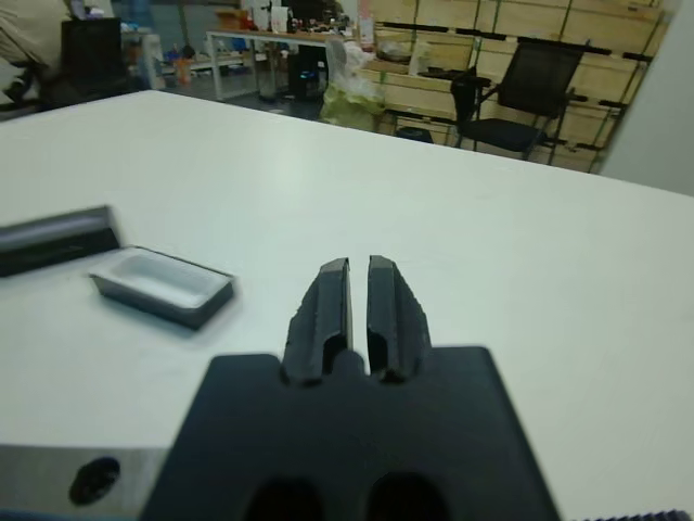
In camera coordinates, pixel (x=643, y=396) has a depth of 8.8 inches.
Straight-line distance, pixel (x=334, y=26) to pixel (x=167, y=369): 163.7 inches.
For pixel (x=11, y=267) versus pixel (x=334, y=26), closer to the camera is pixel (x=11, y=267).
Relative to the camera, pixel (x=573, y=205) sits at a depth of 18.2 inches.
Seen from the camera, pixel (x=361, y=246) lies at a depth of 13.7 inches.
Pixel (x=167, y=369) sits 8.6 inches from the camera.
